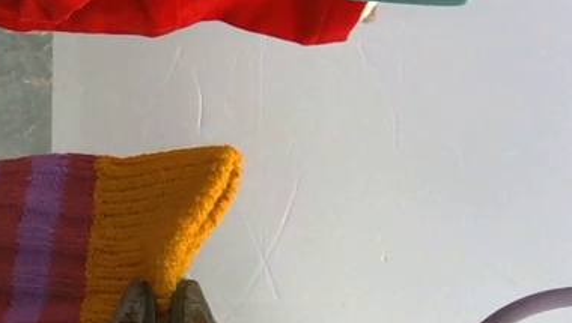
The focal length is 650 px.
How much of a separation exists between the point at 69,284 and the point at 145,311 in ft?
0.136

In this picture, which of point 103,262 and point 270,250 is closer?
point 103,262

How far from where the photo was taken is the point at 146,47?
754 millimetres

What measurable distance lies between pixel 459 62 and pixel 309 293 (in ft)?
0.960

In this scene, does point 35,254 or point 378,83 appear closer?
point 35,254

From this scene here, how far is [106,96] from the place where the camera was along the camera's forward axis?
751 mm

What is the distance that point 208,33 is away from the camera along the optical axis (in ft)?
2.470

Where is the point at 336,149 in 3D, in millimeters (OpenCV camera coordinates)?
(51, -12, 733)

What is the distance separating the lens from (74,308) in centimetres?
14.5

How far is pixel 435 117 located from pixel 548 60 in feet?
0.403

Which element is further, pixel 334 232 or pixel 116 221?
pixel 334 232

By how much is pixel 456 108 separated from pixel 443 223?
0.398 feet

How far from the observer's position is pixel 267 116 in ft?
2.429

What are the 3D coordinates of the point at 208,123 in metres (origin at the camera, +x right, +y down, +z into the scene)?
(-0.091, -0.042, 0.743)

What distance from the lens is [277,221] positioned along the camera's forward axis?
2.388 feet

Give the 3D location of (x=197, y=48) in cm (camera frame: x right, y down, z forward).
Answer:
(-10.3, -12.9, 75.1)

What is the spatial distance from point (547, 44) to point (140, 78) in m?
0.433

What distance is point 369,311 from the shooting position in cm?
71.3

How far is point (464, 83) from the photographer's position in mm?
732

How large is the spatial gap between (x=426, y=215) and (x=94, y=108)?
1.287 feet

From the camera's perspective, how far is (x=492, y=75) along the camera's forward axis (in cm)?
73.1
